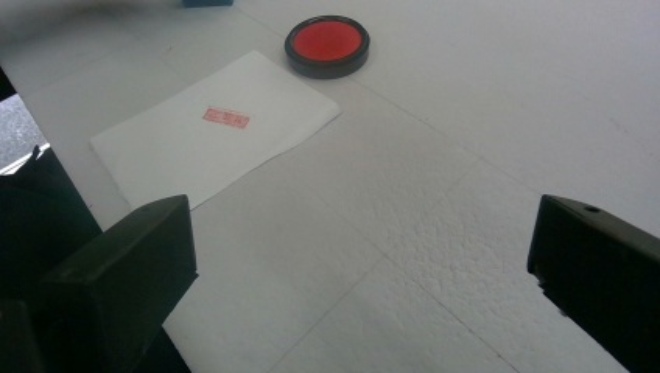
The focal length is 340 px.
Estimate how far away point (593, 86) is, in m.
0.244
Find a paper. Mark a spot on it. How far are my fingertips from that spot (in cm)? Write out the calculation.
Where the fingertips would meet: at (356, 205), depth ≈ 11.2 cm
Paper: at (189, 145), depth ≈ 23.7 cm
Ahead = object depth − fingertip depth = 23.7 − 11.2 = 12.5 cm
Right of the fingertips ≈ -10.7 cm
Down from the fingertips ≈ -3.5 cm
Distance = √(ahead² + right² + down²) = √(12.5² + (-10.7)² + (-3.5)²) = 16.8 cm
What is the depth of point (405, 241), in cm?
18.7
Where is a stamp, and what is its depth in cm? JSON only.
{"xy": [232, 118], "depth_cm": 24.8}
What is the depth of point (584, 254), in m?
0.074
